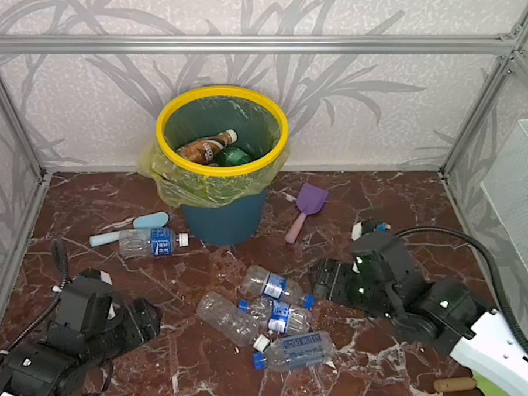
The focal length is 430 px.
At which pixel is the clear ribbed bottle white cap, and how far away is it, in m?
(241, 326), 0.877 m
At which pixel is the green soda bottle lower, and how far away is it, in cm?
(226, 157), 103.1 cm
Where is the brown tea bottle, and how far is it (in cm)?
(199, 151), 97.8 cm
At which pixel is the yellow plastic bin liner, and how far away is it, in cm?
(186, 190), 88.1 cm
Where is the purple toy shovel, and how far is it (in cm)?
(311, 199), 116.7 cm
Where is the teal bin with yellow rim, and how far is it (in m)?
(239, 224), 1.113 m
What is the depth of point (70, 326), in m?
0.550
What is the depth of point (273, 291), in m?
0.935
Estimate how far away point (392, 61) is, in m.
1.037
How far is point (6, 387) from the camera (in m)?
0.487
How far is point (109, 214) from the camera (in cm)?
114.5
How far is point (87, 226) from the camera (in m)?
1.123
